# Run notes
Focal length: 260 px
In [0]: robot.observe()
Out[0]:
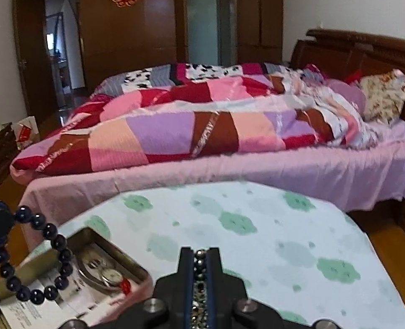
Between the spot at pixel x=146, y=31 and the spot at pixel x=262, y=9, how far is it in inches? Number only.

59.2

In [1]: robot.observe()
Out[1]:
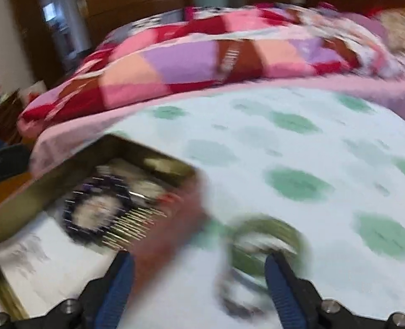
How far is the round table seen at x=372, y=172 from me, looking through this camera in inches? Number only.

9.6

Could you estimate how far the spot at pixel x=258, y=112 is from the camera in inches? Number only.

14.3

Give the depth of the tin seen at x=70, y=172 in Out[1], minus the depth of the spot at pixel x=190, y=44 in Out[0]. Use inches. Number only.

-133.1

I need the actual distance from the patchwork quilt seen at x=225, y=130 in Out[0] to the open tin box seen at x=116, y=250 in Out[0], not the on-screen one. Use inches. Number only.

28.4

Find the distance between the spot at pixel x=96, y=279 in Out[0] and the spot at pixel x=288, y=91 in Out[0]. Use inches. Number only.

55.1

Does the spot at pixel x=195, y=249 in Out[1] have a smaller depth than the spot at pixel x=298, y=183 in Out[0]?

yes

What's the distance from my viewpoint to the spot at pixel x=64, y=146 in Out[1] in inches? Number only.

30.8

